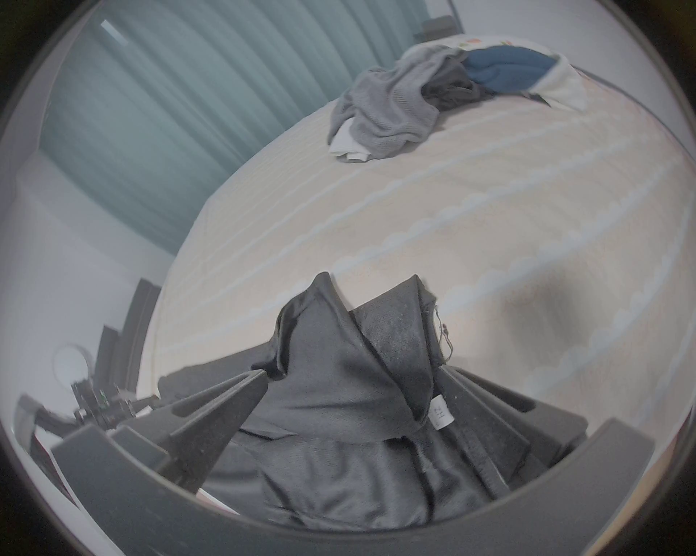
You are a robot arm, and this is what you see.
What's the depth of the point at (305, 446) in this frame in inches?
4.7 inches
How much distance separates the camera from the point at (218, 143) in inches?
41.7 inches
Let me know the depth of the point at (503, 202). Use inches.
5.4 inches
farther from camera: the point at (197, 146) or the point at (316, 186)?
the point at (197, 146)
The point at (305, 446) to the point at (185, 187), how far in inches?
82.7 inches
